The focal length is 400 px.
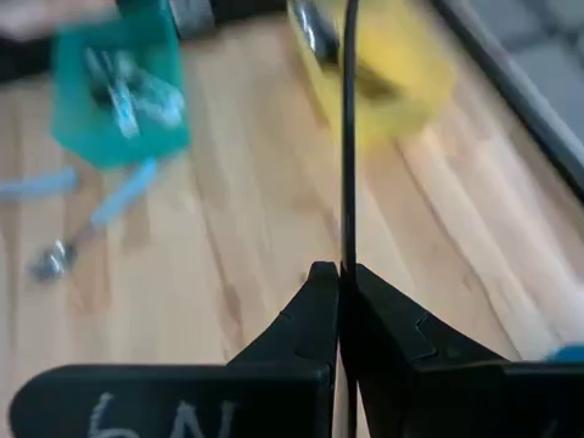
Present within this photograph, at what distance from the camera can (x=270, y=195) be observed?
40.6 cm

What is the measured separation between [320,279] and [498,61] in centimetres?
46.7

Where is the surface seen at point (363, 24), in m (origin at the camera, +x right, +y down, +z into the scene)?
(0.092, -0.249, 0.500)

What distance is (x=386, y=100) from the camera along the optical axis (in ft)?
1.470

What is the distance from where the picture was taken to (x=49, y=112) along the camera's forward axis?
1.607ft

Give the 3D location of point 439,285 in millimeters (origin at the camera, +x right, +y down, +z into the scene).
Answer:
(132, 59, 346)

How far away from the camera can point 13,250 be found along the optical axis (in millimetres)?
403

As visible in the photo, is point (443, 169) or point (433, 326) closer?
point (433, 326)

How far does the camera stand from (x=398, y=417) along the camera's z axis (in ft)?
0.218

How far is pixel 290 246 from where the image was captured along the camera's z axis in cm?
37.8

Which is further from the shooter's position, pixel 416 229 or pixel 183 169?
pixel 183 169

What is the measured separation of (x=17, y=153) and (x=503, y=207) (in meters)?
0.529

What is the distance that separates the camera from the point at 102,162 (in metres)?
0.424

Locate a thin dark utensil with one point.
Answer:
[348,134]

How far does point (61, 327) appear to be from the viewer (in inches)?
14.21

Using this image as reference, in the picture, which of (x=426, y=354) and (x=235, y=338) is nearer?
(x=426, y=354)

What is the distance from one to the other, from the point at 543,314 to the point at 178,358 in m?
0.312

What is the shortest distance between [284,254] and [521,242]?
221 millimetres
